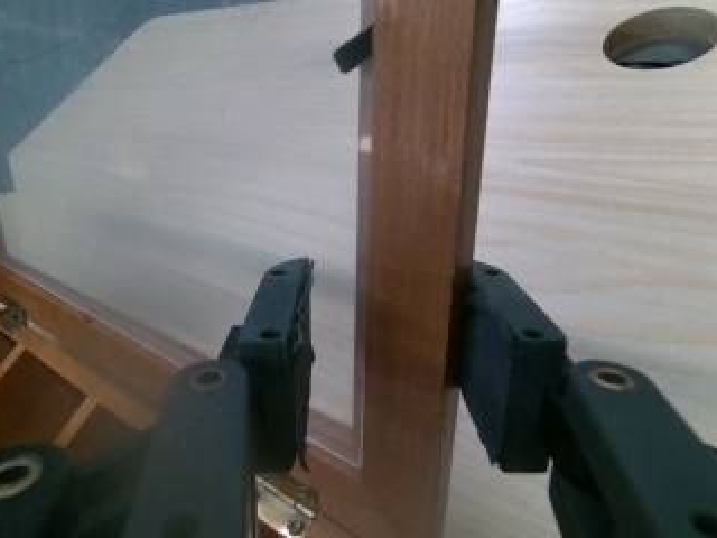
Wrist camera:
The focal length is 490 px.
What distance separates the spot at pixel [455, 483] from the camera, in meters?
Estimated at 0.164 m.
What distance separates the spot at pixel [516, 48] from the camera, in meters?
Estimated at 0.286 m.
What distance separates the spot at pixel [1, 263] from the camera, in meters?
Estimated at 0.230 m.
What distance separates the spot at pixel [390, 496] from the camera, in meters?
Estimated at 0.099 m.
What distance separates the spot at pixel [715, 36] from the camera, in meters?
Estimated at 0.238 m.
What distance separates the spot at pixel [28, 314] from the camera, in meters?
Estimated at 0.218 m.
